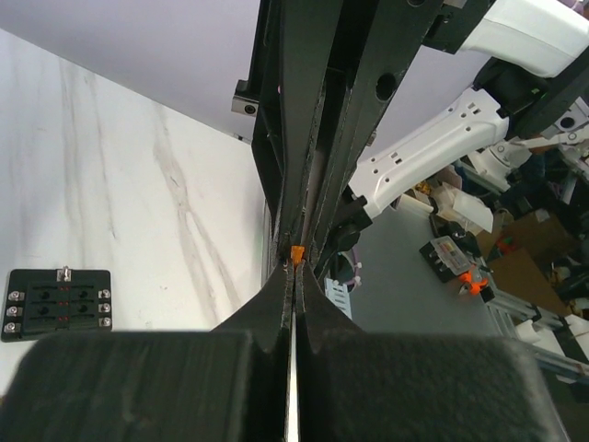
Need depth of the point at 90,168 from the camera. approx. 0.459 m
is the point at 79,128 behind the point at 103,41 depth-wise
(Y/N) N
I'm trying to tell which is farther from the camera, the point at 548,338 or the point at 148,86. the point at 548,338
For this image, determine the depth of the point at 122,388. approx. 0.032 m
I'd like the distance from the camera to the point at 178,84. approx. 0.613 m
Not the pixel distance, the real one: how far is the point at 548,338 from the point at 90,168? approx. 0.914 m
